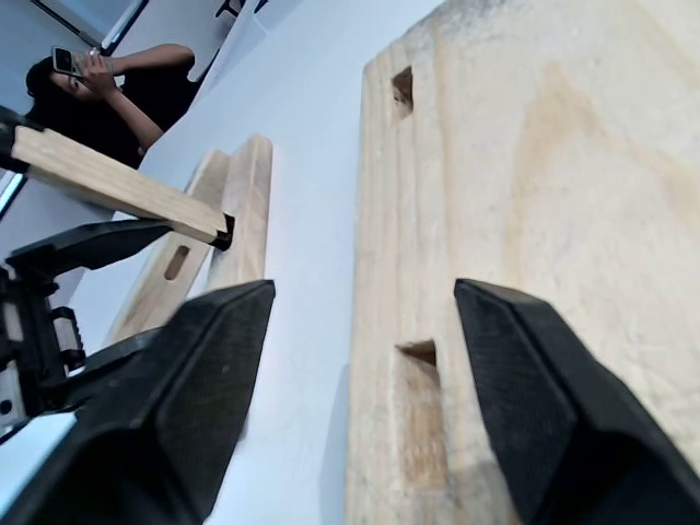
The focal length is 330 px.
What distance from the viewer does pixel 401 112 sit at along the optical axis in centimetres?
15.0

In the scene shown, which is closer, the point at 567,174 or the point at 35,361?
the point at 567,174

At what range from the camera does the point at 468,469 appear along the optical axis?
0.260 feet

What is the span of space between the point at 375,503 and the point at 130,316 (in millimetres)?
272

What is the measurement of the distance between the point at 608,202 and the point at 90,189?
9.03 inches

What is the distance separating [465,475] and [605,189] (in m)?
0.085

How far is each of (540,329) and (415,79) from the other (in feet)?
0.424

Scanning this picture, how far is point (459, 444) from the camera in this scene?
0.082 m

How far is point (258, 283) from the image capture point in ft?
0.311

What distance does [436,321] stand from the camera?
10.0cm

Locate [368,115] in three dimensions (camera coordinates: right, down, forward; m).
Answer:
(0.007, -0.079, 0.160)

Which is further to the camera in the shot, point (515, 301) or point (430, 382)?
point (430, 382)

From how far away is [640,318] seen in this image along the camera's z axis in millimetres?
78

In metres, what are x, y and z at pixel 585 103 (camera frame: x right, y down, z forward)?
(0.073, -0.056, 0.105)

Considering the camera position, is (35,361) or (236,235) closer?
(35,361)

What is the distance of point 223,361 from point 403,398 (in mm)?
54

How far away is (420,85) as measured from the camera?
0.473 feet

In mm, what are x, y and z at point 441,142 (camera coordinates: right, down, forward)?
(34, -53, 129)

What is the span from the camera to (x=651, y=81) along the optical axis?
96 mm

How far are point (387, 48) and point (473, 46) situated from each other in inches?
1.81

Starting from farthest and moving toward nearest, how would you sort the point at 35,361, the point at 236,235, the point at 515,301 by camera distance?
the point at 236,235 > the point at 35,361 > the point at 515,301

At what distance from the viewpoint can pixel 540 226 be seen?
99 millimetres

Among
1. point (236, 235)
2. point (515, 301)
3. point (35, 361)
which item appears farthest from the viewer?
point (236, 235)
